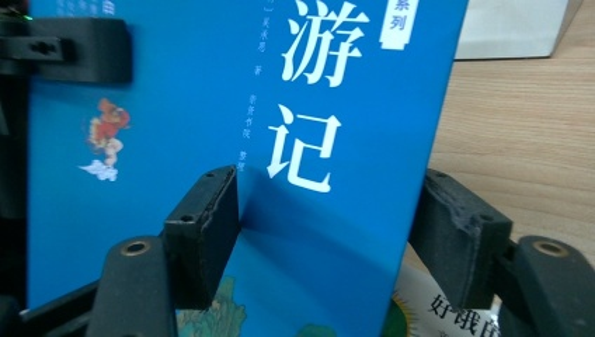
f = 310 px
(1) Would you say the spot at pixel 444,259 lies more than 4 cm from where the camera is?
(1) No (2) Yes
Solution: 2
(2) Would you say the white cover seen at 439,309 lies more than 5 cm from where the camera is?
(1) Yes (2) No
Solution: 1
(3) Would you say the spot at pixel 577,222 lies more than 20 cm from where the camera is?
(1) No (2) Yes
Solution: 1
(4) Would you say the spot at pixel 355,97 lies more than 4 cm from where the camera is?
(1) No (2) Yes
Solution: 2
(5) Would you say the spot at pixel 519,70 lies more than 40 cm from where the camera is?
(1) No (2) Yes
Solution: 1
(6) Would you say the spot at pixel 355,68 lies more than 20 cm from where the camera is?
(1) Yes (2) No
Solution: 2
